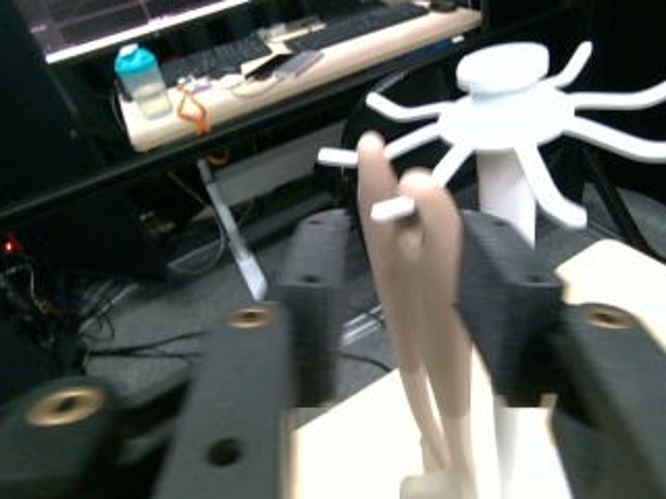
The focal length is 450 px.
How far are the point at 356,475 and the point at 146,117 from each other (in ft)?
3.25

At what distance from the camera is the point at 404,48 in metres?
1.24

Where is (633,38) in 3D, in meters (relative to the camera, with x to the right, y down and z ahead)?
(0.821, -0.578, 1.157)

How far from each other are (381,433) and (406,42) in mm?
1087

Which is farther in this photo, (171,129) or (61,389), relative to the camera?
(171,129)

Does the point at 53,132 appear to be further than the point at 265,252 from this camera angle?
No

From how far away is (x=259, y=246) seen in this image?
1.89 meters

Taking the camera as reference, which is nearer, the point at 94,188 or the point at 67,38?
the point at 94,188

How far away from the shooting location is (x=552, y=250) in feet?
4.93

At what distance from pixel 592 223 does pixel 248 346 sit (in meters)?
1.77

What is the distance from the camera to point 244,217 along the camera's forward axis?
2.04m

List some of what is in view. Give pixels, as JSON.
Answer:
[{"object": "beige spatula", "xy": [421, 312]}]

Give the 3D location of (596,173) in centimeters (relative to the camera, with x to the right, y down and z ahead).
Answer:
(85.9, -24.8, 139.8)

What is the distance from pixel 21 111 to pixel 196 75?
46.6cm

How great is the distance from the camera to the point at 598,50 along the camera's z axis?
118.2 cm

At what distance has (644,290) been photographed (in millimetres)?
561

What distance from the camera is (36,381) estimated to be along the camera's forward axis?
1407 mm

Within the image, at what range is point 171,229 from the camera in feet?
6.95
